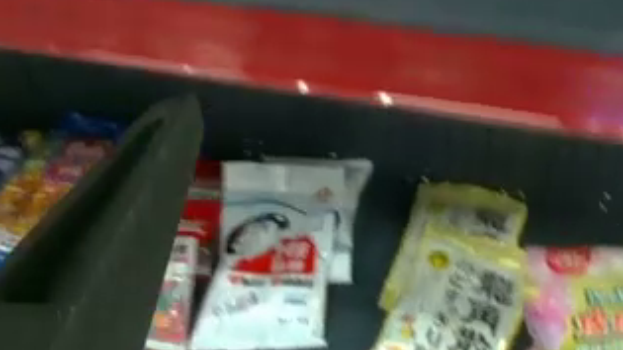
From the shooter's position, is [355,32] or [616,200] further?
[616,200]

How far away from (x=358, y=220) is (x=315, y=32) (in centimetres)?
47.5

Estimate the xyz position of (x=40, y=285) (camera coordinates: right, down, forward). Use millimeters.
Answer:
(-33, 14, 87)

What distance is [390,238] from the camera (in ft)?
2.524

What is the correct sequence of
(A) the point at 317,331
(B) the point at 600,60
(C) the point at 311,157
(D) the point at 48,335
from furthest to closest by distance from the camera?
1. (C) the point at 311,157
2. (A) the point at 317,331
3. (B) the point at 600,60
4. (D) the point at 48,335

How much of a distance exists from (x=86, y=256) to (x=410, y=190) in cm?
74.7

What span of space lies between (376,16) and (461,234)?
1.491ft

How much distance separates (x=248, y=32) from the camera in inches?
13.96

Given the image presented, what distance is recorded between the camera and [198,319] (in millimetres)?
709

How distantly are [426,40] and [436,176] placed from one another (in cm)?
50.7

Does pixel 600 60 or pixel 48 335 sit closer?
pixel 48 335

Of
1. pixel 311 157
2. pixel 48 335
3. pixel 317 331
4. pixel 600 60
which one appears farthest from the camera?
pixel 311 157

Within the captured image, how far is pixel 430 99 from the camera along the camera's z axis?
0.331 meters

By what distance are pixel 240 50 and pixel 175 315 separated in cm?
41.9

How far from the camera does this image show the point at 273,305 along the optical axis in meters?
0.695

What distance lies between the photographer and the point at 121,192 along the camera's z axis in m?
0.100

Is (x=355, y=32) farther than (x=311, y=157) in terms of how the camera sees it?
No

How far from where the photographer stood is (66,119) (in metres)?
0.937

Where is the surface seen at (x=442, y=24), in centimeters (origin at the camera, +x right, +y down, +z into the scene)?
(6.8, -7.7, 32.5)

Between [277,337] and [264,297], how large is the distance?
44 mm

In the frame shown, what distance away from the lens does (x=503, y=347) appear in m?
0.640

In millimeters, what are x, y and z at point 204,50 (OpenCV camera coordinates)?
(-57, -69, 367)

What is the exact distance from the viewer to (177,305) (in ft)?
2.334
